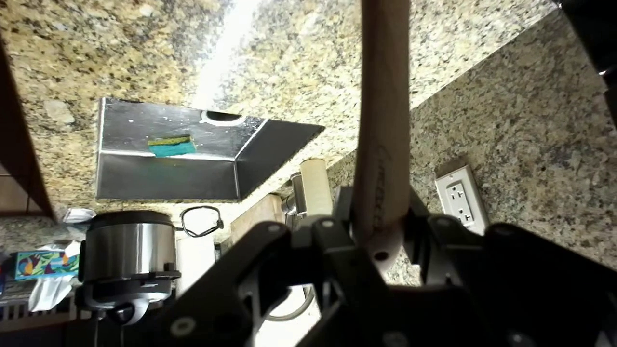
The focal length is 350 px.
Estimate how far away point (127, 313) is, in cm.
98.3
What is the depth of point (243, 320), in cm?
8.7
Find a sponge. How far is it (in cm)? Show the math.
Pixel: (170, 146)
Endpoints: (149, 149), (192, 143)
Size in the image = √((192 - 149)² + (149 - 143)²) = 43 px
True size ≈ 11.8 cm
Distance from the camera = focal length · true size / size in the image = 350 · 11.8 / 43 = 96.0 cm
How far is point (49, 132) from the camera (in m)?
0.570
